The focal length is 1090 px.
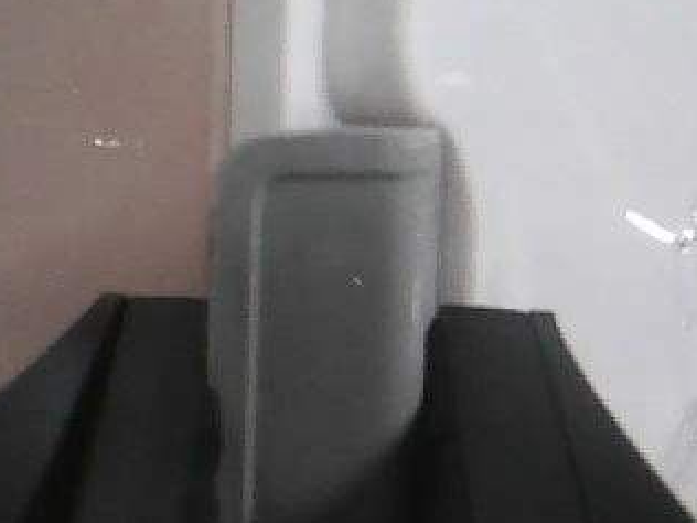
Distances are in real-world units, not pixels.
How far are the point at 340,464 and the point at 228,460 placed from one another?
0.010 m

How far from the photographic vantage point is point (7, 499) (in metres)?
0.076

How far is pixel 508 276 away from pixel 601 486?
5.6cm

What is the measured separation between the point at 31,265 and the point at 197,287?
44 mm

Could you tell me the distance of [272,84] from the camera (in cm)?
12.3

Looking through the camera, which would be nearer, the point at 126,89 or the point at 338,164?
the point at 338,164

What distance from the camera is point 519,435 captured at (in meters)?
0.093

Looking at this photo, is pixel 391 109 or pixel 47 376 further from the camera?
pixel 391 109

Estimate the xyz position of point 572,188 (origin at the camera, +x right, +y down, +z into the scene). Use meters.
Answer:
(0.032, -0.010, 0.155)

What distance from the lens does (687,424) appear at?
186 mm

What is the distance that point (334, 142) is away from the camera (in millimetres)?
109

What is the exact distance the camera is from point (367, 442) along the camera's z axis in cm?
10.3

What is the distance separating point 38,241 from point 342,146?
7.1cm

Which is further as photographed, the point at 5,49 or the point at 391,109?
the point at 5,49

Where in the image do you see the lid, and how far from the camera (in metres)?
[616,1], 0.160 metres

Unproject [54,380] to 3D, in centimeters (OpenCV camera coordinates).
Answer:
(-2.6, 1.1, 9.7)

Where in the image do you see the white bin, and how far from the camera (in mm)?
(65,111), 156 mm

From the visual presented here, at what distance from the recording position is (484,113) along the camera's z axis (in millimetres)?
135

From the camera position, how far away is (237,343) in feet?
0.339
